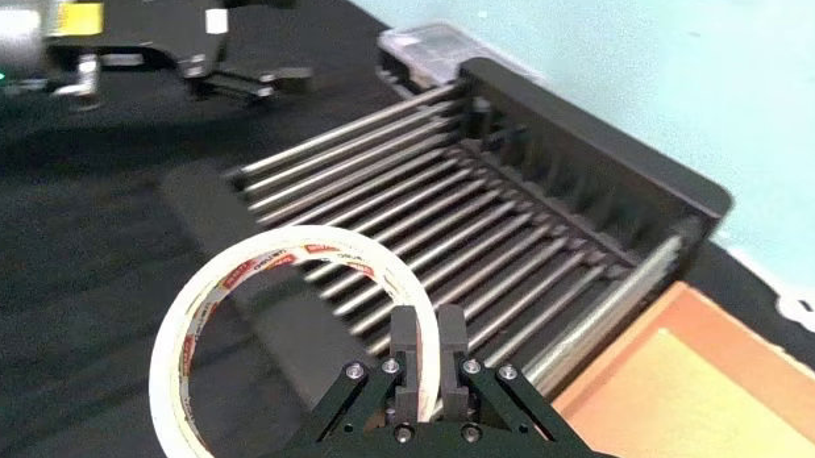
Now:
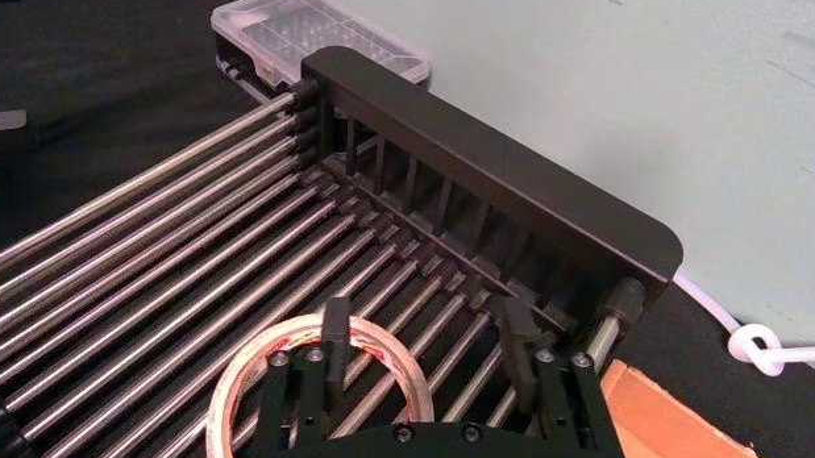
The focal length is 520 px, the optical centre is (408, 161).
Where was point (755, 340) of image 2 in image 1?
[801, 302]
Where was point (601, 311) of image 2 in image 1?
[668, 231]
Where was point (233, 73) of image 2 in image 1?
[392, 79]
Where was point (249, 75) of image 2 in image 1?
[404, 81]
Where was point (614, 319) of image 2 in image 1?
[678, 236]
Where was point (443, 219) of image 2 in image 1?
[552, 184]
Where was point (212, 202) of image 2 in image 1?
[387, 156]
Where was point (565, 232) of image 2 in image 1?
[645, 184]
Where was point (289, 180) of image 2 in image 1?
[435, 152]
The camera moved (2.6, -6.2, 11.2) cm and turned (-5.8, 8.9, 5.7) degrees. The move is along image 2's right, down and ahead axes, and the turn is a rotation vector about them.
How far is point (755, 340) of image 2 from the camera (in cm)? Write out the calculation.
In image 1: (801, 302)
Lens distortion: small
Corrected for the turn = (801, 302) rotated by (5.8, -8.9, -5.7) degrees = (689, 205)
Shift in y = 205 - 340 = -135 px
Pixels from centre = 205 - 161 = 44 px
Depth = (focal length * move down - pixels from centre * move ahead) / shift = (520 * (-6.2) - 44 * 11.2) / (-135) = (-3224 - 492.8) / (-135) = -3716.8 / (-135) = 27.5 cm
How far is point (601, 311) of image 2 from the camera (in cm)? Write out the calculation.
In image 1: (668, 231)
Lens distortion: small
Corrected for the turn = (668, 231) rotated by (5.8, -8.9, -5.7) degrees = (575, 155)
Shift in y = 155 - 311 = -156 px
Pixels from centre = 155 - 161 = -6 px
Depth = (focal length * move down - pixels from centre * move ahead) / shift = (520 * (-6.2) - (-6) * 11.2) / (-156) = (-3224 - (-67.2)) / (-156) = -3156.8 / (-156) = 20.2 cm
